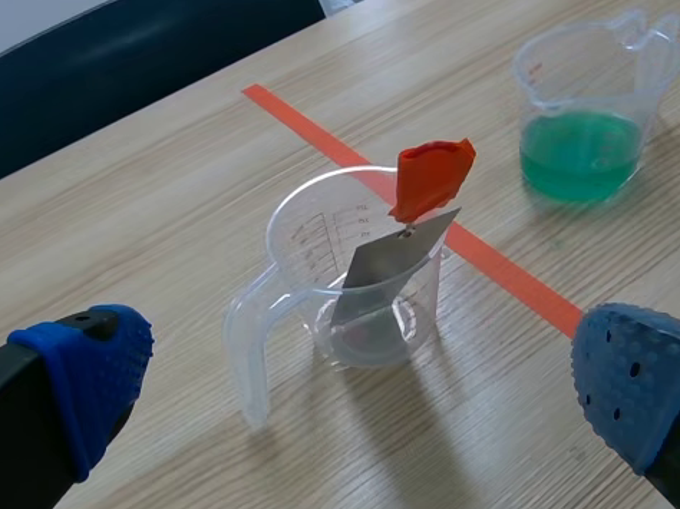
Please estimate the real-world length of the green cup located at x=586, y=102, taking its longest visible dimension. Report lengths in meters.
0.116 m
Compute the depth of the green cup located at x=586, y=102 in camera coordinates. Report lengths in meters.
0.325 m
What's the distance between the green cup located at x=586, y=102 and the strip located at x=357, y=274 (meters)?
0.186 m
